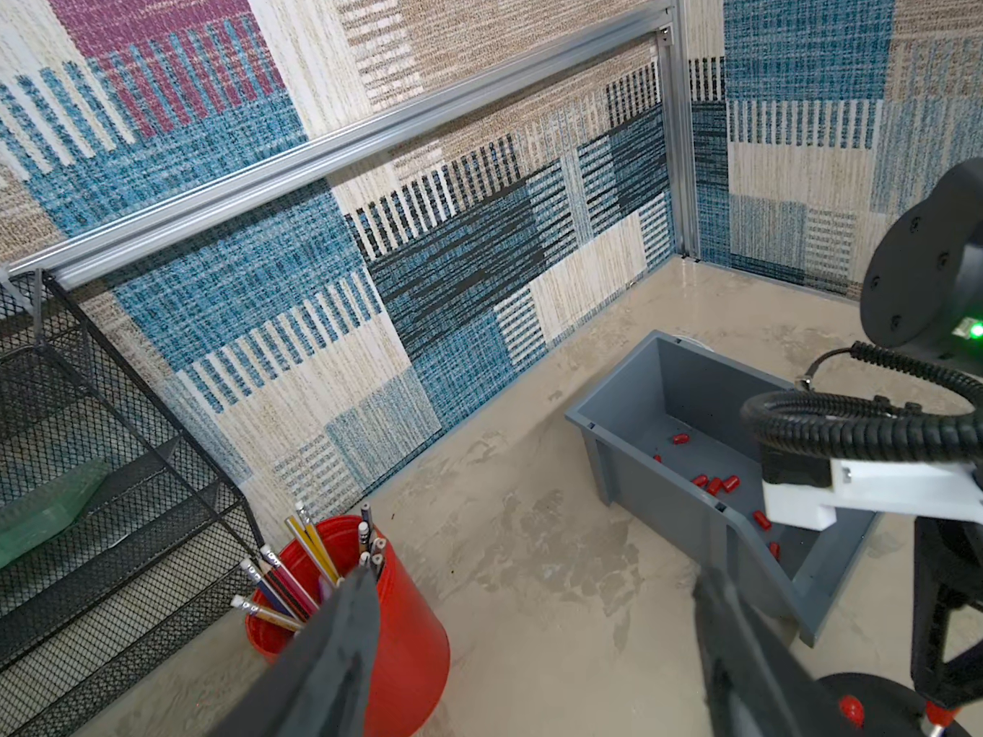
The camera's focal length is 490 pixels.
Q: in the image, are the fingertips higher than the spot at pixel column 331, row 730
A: Yes.
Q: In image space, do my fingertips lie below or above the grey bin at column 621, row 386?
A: In the frame, the fingertips are below the grey bin at column 621, row 386.
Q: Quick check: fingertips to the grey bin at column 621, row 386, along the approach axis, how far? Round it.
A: Around 0.38m forward.
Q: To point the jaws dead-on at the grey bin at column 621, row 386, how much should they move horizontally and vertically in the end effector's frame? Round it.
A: Shift 0.09m right and 0.21m down.
